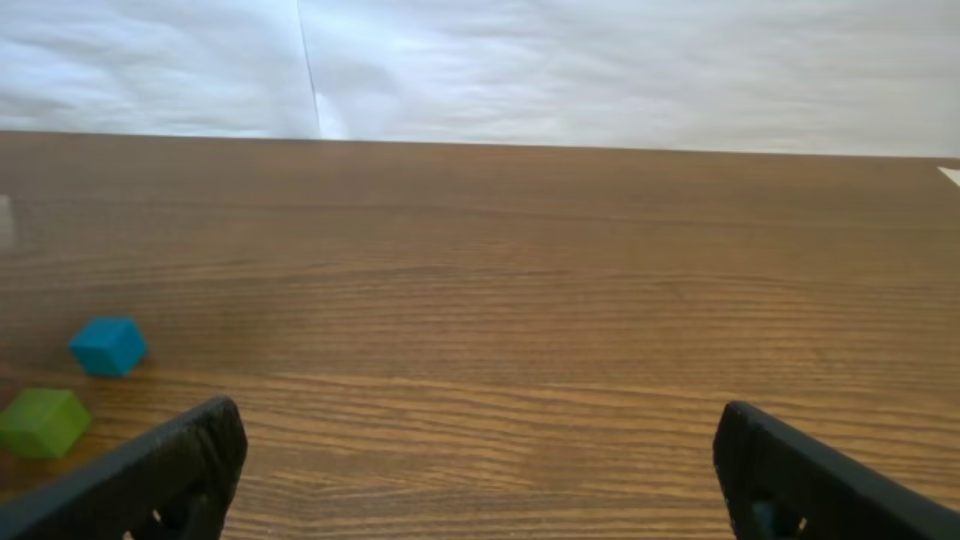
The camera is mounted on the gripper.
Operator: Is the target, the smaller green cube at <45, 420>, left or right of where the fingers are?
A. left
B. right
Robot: A.
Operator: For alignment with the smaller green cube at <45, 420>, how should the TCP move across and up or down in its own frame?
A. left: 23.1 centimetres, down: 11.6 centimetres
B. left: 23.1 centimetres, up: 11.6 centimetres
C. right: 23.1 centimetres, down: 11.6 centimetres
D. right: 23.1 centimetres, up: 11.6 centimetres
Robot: A.
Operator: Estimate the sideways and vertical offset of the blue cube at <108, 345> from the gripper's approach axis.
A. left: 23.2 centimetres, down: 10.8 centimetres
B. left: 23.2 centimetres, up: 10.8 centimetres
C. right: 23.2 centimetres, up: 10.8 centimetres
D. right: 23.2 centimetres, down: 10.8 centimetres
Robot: A.
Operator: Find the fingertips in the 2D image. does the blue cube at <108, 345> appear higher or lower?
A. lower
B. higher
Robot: B.
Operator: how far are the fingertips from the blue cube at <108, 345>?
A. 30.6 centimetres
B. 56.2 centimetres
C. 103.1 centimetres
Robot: A.
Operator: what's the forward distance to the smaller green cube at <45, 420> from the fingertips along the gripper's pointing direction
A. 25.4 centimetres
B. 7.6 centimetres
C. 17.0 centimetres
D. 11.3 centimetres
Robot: D.
